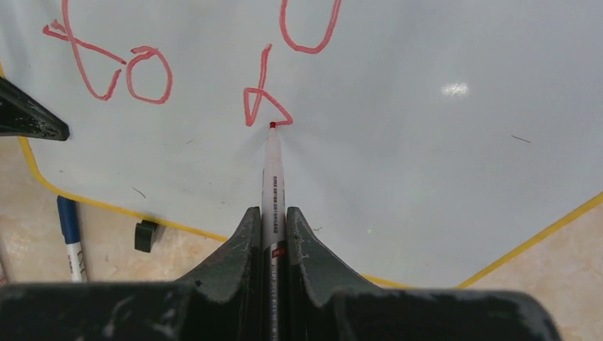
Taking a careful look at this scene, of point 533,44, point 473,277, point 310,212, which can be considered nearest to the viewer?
point 533,44

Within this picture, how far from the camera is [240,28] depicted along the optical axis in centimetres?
15.4

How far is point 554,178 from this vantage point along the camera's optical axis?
0.198 metres

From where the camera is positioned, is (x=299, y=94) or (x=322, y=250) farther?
(x=299, y=94)

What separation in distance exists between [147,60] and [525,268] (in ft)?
1.247

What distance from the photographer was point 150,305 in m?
0.031

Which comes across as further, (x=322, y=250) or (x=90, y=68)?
(x=90, y=68)

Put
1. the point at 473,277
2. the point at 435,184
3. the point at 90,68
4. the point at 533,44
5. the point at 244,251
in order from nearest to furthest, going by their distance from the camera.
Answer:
the point at 244,251 < the point at 533,44 < the point at 90,68 < the point at 435,184 < the point at 473,277

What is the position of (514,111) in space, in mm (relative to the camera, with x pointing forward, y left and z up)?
(171, -102, 28)

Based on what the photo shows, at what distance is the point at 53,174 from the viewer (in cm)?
24.5

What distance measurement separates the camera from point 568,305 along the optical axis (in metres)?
0.361

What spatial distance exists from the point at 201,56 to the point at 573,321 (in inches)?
16.91

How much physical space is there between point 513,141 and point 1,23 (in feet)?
0.867

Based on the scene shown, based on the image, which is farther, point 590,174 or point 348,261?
point 348,261

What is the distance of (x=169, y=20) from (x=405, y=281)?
0.863ft

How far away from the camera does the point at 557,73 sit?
0.155 m

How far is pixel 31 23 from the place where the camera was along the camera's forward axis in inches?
6.39

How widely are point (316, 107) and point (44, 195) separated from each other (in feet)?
0.810

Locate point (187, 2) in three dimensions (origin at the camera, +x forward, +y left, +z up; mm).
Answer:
(148, 50, 73)

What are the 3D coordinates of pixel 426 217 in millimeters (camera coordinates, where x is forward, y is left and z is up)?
(235, -83, -31)

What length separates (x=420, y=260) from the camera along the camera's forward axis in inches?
10.78

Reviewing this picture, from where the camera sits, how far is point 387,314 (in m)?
0.032

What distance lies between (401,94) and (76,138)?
198 millimetres
